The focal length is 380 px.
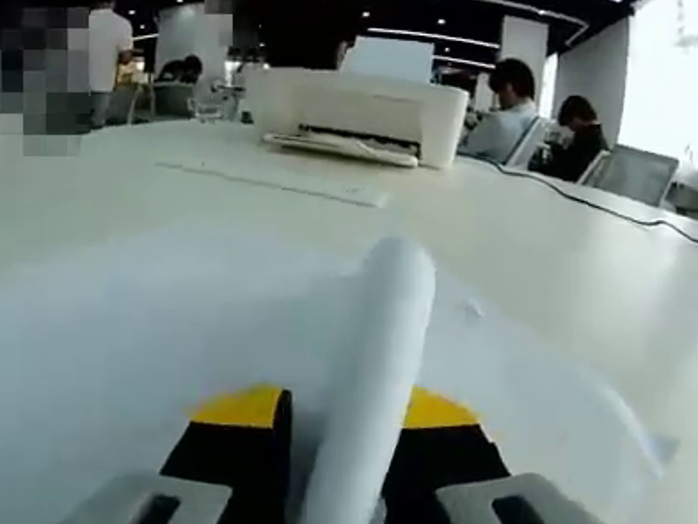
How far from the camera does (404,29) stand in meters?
4.993

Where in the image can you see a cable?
(665, 222)

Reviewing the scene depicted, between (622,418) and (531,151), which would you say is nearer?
(622,418)

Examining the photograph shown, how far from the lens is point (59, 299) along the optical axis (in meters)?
0.149

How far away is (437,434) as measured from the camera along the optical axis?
8.4cm

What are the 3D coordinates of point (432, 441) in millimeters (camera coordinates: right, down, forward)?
(20, 44, 81)

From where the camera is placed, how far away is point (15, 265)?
0.163m

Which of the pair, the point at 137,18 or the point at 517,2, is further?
the point at 137,18

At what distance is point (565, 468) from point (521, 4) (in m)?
5.447

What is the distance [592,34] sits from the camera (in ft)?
12.373

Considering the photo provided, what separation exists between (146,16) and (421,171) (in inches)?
242.89

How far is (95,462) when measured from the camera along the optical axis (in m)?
0.081

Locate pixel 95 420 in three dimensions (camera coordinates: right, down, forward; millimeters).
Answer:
(-82, 55, 95)

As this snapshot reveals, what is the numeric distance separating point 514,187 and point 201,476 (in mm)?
642

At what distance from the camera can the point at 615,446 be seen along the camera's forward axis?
0.347ft

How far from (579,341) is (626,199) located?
0.806 meters

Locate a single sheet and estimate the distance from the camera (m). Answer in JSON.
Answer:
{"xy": [270, 178], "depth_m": 0.430}

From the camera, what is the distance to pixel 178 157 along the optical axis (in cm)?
49.8
